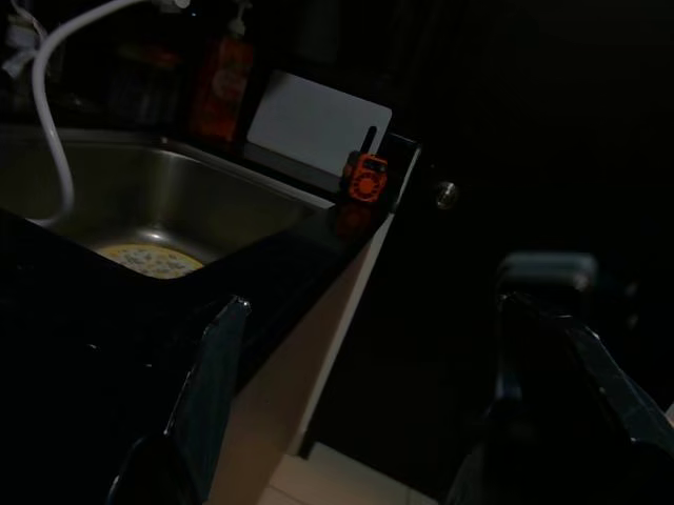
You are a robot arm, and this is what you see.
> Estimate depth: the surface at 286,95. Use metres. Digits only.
1.016
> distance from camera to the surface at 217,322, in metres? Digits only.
0.087
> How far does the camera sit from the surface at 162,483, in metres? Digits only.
0.064
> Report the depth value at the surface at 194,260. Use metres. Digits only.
0.775
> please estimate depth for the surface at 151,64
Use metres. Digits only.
0.752
